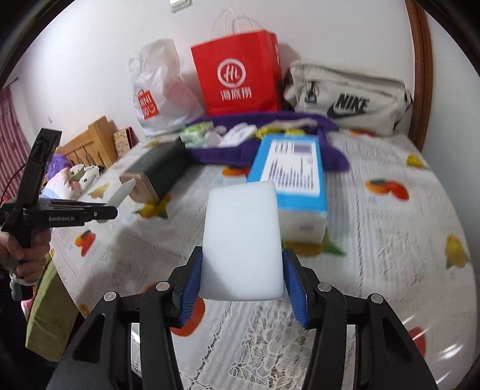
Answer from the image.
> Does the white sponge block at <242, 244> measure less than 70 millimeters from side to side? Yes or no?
yes
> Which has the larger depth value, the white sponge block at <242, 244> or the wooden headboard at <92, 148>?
My answer is the wooden headboard.
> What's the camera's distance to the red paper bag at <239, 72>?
It's about 41.0 centimeters away.
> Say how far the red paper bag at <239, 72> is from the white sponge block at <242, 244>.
48.4 centimeters or so.
